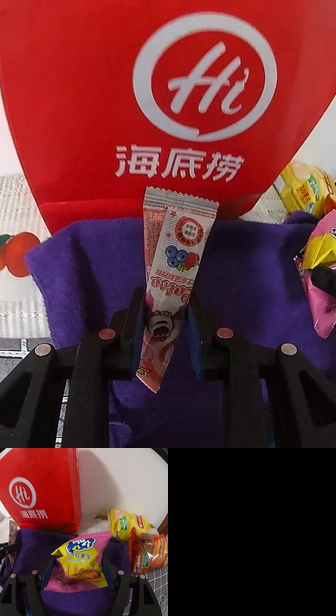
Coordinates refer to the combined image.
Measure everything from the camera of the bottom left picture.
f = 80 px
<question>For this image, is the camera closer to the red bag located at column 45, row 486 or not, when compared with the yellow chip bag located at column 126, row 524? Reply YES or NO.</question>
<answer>YES</answer>
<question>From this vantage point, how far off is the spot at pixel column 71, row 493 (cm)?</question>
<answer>12.8 centimeters</answer>
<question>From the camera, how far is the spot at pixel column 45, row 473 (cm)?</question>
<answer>9.2 centimeters</answer>
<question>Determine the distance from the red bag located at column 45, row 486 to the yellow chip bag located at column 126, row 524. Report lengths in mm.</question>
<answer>216 millimeters</answer>
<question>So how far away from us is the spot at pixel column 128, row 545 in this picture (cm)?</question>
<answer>18.1 centimeters</answer>
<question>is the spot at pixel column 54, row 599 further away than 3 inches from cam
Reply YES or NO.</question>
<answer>YES</answer>
